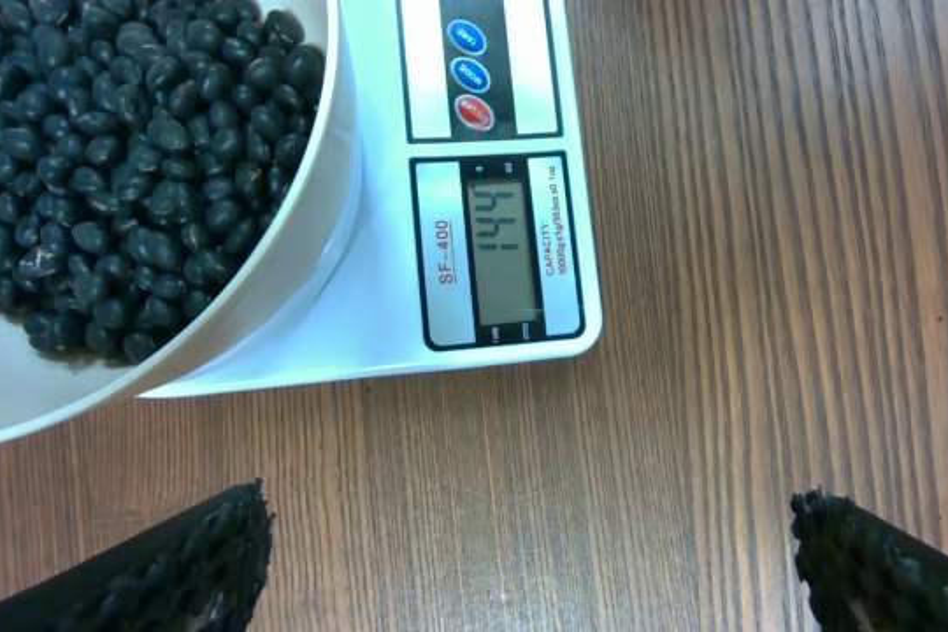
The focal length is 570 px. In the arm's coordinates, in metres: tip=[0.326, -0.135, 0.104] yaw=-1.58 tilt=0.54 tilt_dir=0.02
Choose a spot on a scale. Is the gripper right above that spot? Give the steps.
Scale: at (453, 287)
Where the gripper would land: (550, 432)
Gap right in the picture ≈ -0.033 m
Gap up in the picture ≈ 0.053 m
Picture right, in the arm's axes = (cos(yaw), sin(yaw)) = (cos(-1.58), sin(-1.58)) = (-0.009, -1.000)
Picture up, in the arm's axes = (-sin(yaw), cos(yaw)) = (1.000, -0.009)
Move = gap right × picture right + gap up × picture up = -0.033 × (-0.009, -1.000) + 0.053 × (1.000, -0.009) = (0.053, 0.033) m
Goal = tip + move = (0.326, -0.135) + (0.053, 0.033) = (0.379, -0.102) m
Distance to move = √(0.053² + 0.033²) = 0.062 m
Lined up (within 0.02 m)? 0.062 ≥ 0.02, so no
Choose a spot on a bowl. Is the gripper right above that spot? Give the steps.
Bowl: at (41, 388)
Where the gripper would land: (550, 432)
Gap right in the picture ≈ -0.137 m
Gap up in the picture ≈ 0.018 m
Picture right, in the arm's axes = (cos(yaw), sin(yaw)) = (cos(-1.58), sin(-1.58)) = (-0.009, -1.000)
Picture up, in the arm's axes = (-sin(yaw), cos(yaw)) = (1.000, -0.009)
Move = gap right × picture right + gap up × picture up = -0.137 × (-0.009, -1.000) + 0.018 × (1.000, -0.009) = (0.019, 0.137) m
Goal = tip + move = (0.326, -0.135) + (0.019, 0.137) = (0.345, 0.002) m
Distance to move = √(0.019² + 0.137²) = 0.138 m
Lined up (within 0.02 m)? 0.138 ≥ 0.02, so no
